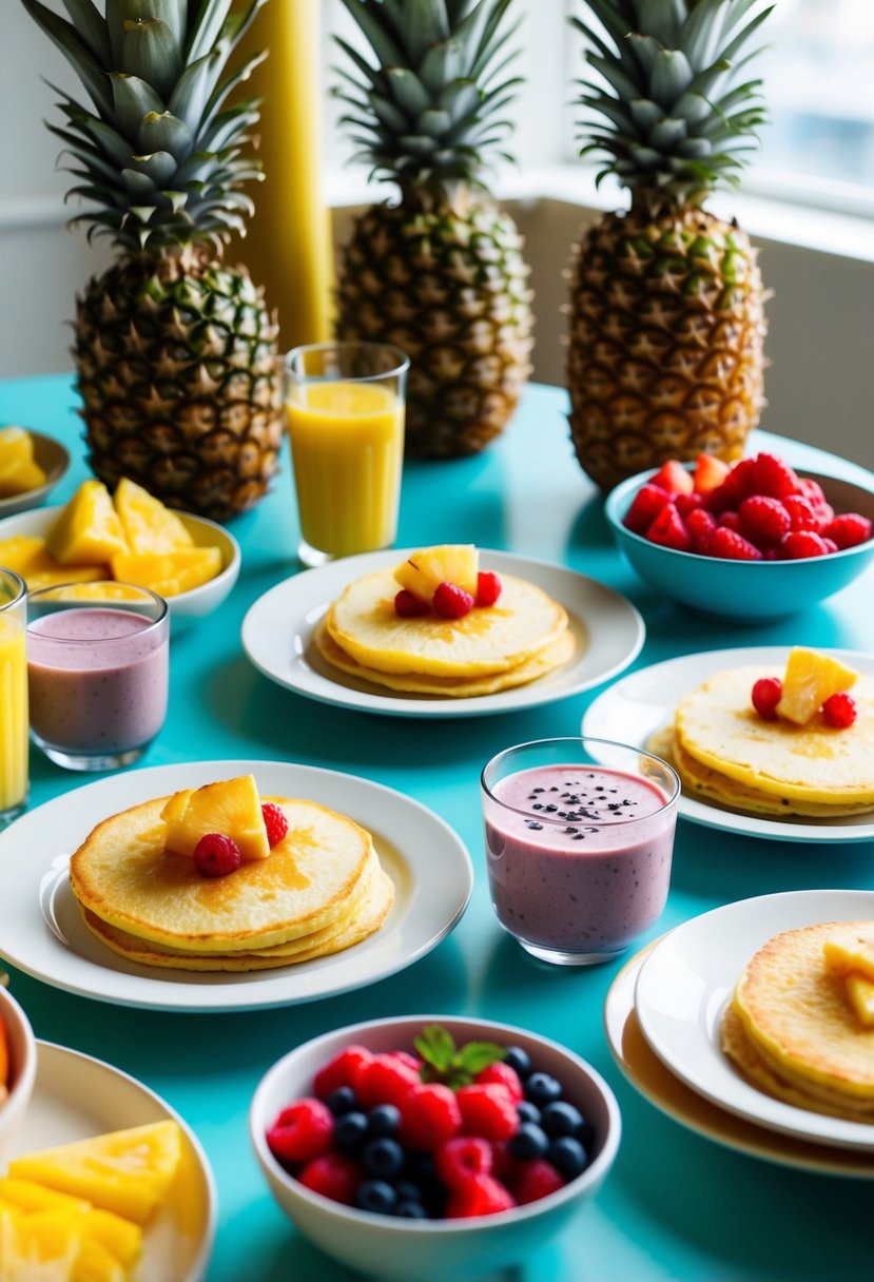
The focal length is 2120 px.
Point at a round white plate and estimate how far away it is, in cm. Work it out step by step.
Location: (331, 686)
Opposite edges: (243, 640), (642, 636)
Apparent span = sqrt((642 - 243)**2 + (640 - 636)**2) = 399 px
Real span ~ 20.6 cm
Distance = focal length * real span / apparent span = 2120 * 20.6 / 399 = 109.5 cm
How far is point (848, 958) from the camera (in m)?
0.782
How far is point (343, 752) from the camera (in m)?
1.020
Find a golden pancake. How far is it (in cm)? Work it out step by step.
Location: (220, 902)
Opposite edges: (72, 888), (358, 877)
Apparent span = sqrt((358 - 72)**2 + (888 - 877)**2) = 286 px
Real span ~ 11.5 cm
Distance = focal length * real span / apparent span = 2120 * 11.5 / 286 = 85.2 cm
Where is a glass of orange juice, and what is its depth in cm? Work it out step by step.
Location: (345, 445)
Opposite edges: (345, 556), (348, 343)
Apparent span = sqrt((348 - 345)**2 + (556 - 343)**2) = 213 px
Real span ~ 12.3 cm
Distance = focal length * real span / apparent span = 2120 * 12.3 / 213 = 122.4 cm
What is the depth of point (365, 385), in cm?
122.6
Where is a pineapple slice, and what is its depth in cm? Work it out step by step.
Location: (168, 569)
Opposite edges: (113, 571), (220, 567)
Apparent span = sqrt((220 - 113)**2 + (571 - 567)**2) = 107 px
Real span ~ 5.7 cm
Distance = focal length * real span / apparent span = 2120 * 5.7 / 107 = 112.9 cm
